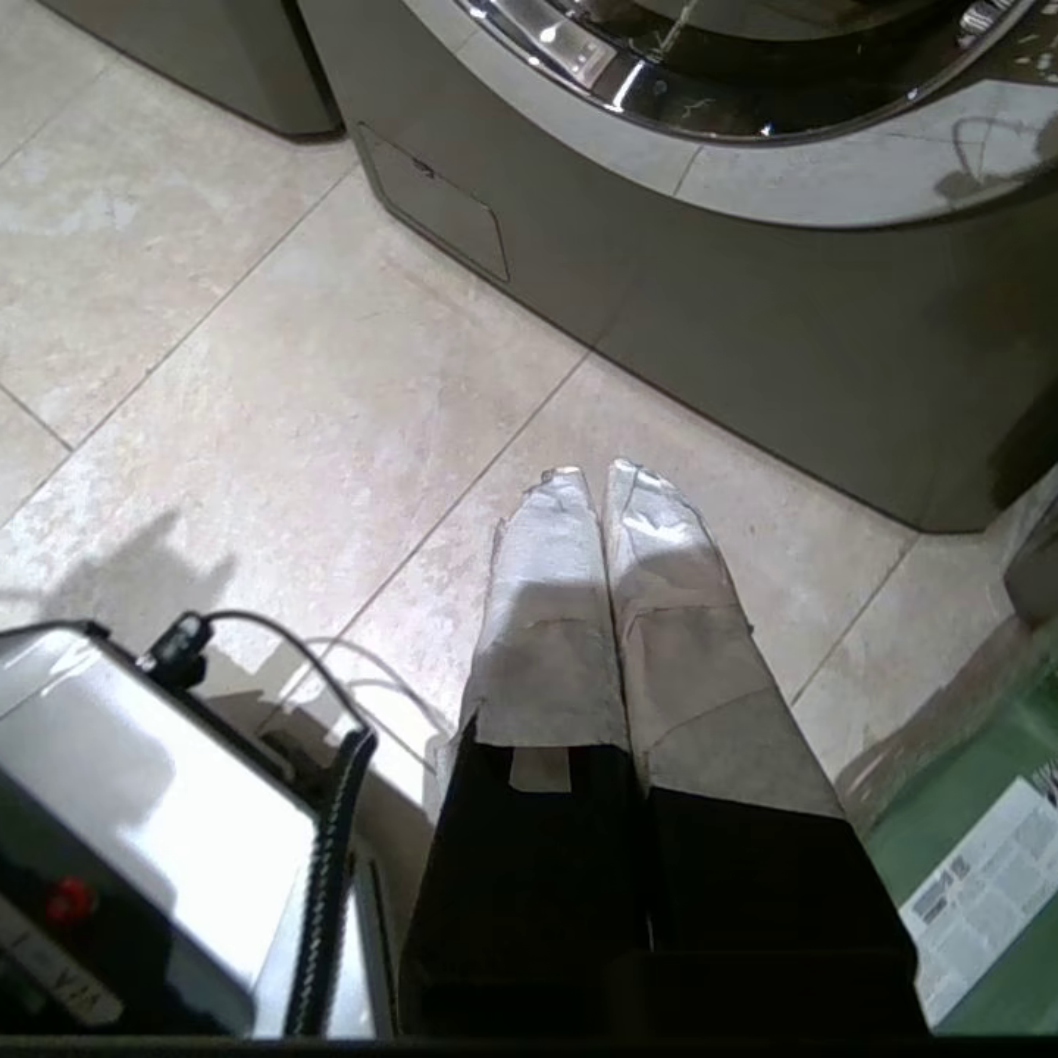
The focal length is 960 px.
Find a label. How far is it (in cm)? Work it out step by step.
Pixel: (969, 908)
Opposite edges: (938, 866), (1016, 936)
Size in the image = sqrt((1016 - 938)**2 + (936 - 866)**2) = 105 px
Real size ~ 7.5 cm
Depth = focal length * real size / size in the image = 960 * 7.5 / 105 = 68.6 cm
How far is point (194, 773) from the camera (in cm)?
57.8
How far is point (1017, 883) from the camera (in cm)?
72.3
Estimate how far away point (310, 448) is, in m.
0.91
